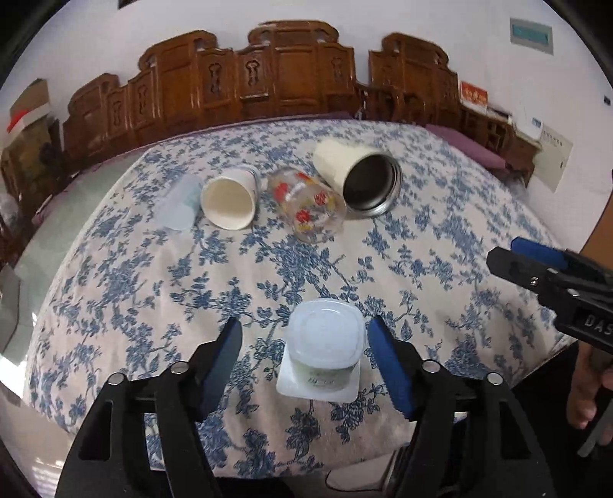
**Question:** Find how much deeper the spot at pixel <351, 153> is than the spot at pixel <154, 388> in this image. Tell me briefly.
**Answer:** The spot at pixel <351, 153> is farther by 8 in.

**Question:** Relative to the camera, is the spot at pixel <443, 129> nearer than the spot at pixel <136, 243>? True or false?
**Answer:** false

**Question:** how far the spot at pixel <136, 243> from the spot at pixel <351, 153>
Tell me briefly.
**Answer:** Just about 13 in.

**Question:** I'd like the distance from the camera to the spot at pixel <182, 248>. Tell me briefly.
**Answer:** 11 in or so.

